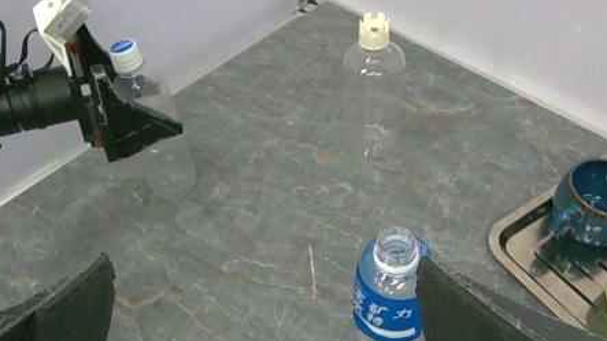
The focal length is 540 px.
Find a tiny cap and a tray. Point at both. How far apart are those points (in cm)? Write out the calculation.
Tiny cap: pixel (376, 23), depth ≈ 56.3 cm
Tray: pixel (565, 271), depth ≈ 55.8 cm
Offset in the image plane ≈ 32.8 cm
Depth offset = 56.3 − 55.8 = 0.5 cm
Total distance = √(offset in the image plane² + depth offset²) = √(32.8² + 0.5²) = 32.8 cm
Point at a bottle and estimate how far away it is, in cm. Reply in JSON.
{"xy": [166, 162], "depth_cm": 66.5}
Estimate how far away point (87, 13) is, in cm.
48.4
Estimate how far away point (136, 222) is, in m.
0.68
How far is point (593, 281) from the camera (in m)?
0.55
